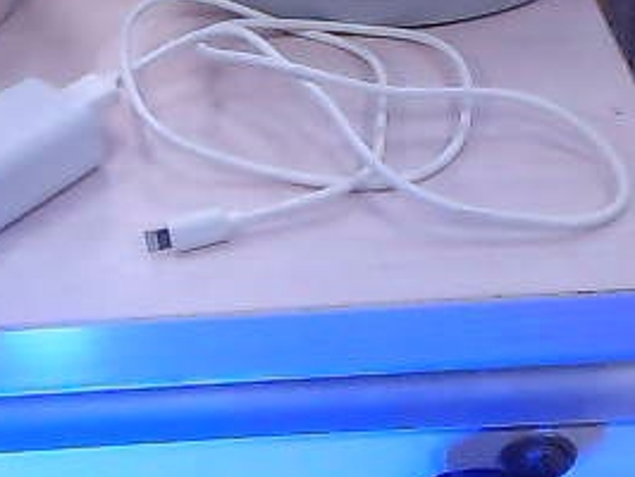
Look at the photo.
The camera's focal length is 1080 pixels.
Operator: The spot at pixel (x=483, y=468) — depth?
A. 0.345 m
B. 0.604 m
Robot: A
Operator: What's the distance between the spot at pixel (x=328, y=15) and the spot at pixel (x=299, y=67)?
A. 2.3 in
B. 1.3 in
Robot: A
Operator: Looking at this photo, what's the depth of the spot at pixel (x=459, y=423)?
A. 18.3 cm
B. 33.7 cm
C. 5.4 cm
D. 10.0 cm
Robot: B
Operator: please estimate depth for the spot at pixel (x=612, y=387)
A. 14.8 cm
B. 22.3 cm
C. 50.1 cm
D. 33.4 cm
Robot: D
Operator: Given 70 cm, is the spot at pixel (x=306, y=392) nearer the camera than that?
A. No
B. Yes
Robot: B
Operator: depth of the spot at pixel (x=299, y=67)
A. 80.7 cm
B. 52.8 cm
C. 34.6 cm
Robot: C
